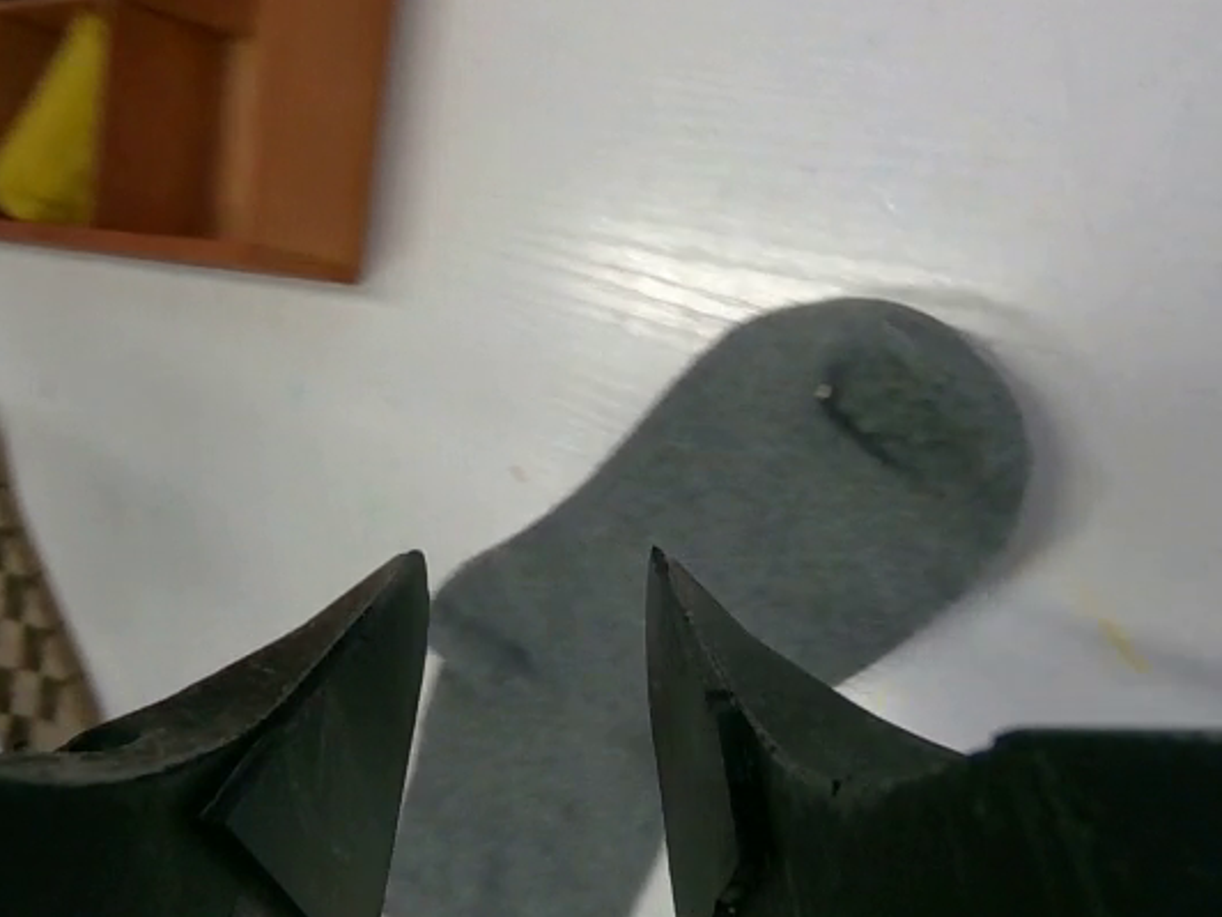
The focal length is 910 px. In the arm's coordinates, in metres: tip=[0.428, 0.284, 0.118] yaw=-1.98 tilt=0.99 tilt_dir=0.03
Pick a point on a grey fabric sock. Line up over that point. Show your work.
Grey fabric sock: at (834, 465)
Where the gripper would land: (768, 532)
Error right in the image ≈ 0.020 m
Error up in the image ≈ 0.017 m
Image right, in the arm's axes = (cos(yaw), sin(yaw)) = (cos(-1.98), sin(-1.98)) = (-0.398, -0.917)
Image up, in the arm's axes = (-sin(yaw), cos(yaw)) = (0.917, -0.398)
Move = error right × image right + error up × image up = 0.020 × (-0.398, -0.917) + 0.017 × (0.917, -0.398) = (0.008, -0.025) m
New position = tip + move = (0.428, 0.284) + (0.008, -0.025) = (0.436, 0.259) m
Length of the move = √(0.008² + (-0.025)²) = 0.026 m
Lined up to begin with (within 0.02 m)? 0.026 ≥ 0.02, so no
